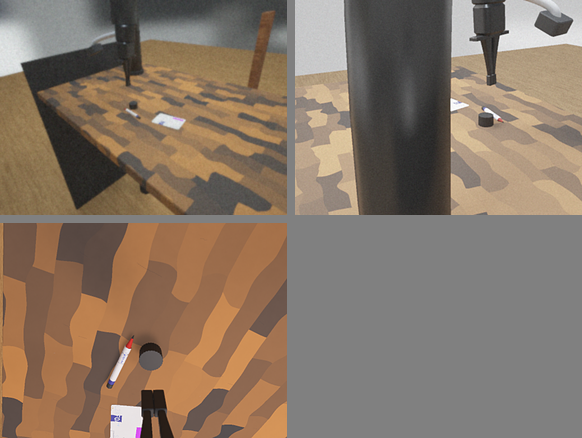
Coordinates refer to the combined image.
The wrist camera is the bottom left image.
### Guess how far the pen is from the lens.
about 20.5 cm

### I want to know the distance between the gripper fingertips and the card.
about 16.6 cm

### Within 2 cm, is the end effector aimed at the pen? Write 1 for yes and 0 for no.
0

